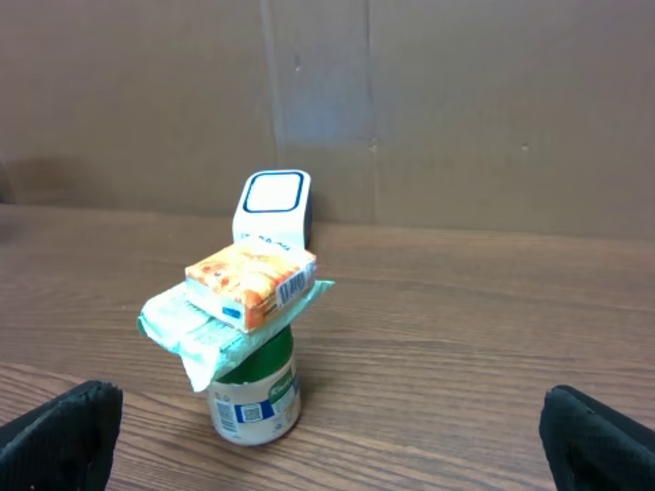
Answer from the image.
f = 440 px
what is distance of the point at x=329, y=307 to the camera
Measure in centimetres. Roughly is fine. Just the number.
46
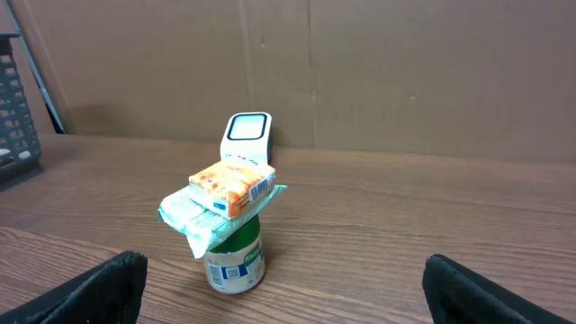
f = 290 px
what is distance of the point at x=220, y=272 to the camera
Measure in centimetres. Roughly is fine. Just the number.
30
